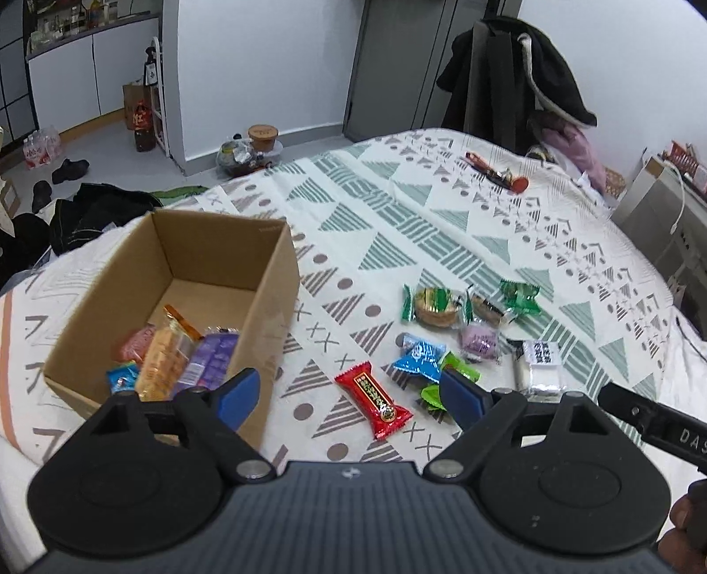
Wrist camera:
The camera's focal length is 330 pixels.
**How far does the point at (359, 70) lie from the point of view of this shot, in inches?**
56.6 in from the camera.

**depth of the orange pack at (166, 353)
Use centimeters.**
Close to 23.9 cm.

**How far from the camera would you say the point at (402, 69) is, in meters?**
I'd say 1.261 m.

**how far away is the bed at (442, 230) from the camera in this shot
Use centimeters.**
Depth: 46.6 cm.

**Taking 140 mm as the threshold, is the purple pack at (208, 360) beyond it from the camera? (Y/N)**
Y

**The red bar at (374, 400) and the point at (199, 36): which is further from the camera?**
The point at (199, 36) is the farther one.

